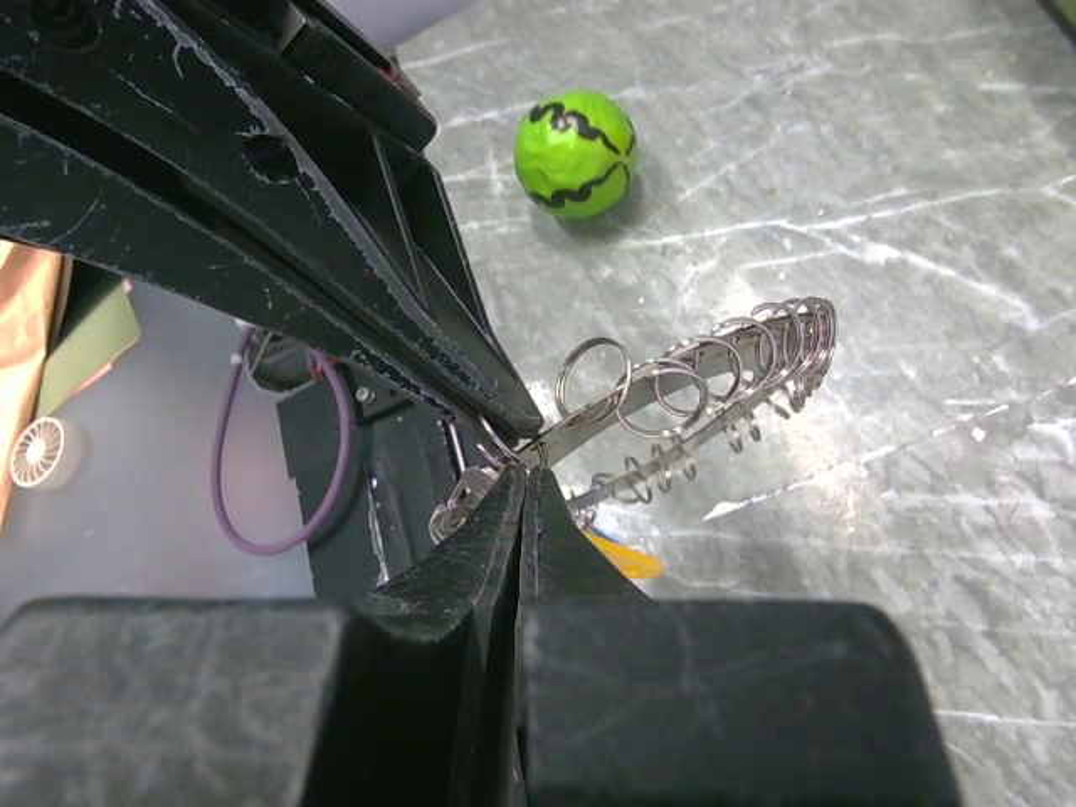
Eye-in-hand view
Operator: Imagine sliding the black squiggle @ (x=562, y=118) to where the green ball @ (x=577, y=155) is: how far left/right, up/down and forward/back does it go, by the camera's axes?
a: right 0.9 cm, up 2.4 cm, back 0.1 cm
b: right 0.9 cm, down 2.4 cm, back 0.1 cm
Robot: b
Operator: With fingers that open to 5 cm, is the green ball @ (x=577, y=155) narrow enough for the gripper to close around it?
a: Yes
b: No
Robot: b
